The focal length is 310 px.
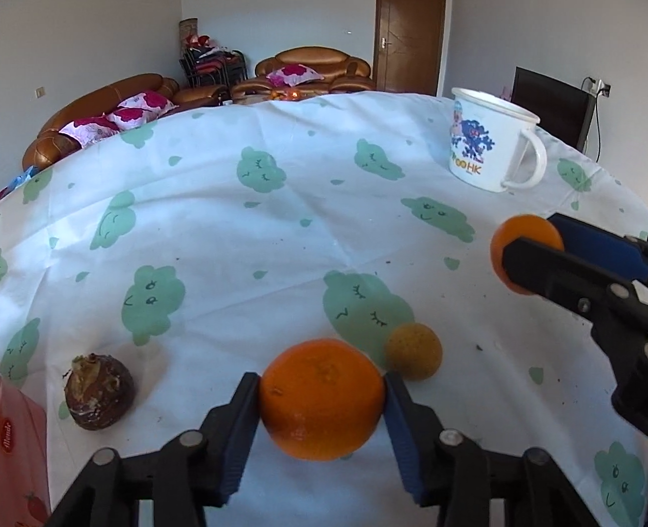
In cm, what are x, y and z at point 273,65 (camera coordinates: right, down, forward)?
(-58.7, -242.5, 311.5)

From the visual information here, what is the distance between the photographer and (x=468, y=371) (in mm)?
133

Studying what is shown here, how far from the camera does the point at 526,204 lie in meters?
0.276

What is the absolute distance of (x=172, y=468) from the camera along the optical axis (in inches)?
2.20

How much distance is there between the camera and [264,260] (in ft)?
0.630

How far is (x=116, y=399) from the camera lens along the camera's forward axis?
0.337 feet

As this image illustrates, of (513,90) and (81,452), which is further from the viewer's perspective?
(513,90)

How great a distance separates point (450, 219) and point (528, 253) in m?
0.146

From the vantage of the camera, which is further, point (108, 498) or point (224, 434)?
point (224, 434)

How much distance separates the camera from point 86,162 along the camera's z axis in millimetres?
237

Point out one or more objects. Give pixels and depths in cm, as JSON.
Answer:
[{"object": "cloud-print tablecloth", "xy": [240, 239], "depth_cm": 20.7}, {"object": "mandarin", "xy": [322, 398], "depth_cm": 9.0}]

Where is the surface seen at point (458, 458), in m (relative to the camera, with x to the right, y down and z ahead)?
(0.035, 0.049, 0.061)

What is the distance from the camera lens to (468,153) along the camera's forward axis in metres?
0.277

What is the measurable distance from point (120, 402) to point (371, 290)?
14.5 centimetres

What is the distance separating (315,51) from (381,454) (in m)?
3.961

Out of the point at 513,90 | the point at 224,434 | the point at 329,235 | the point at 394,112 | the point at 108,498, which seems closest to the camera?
the point at 108,498

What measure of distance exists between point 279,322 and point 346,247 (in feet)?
0.235

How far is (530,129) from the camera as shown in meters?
0.233
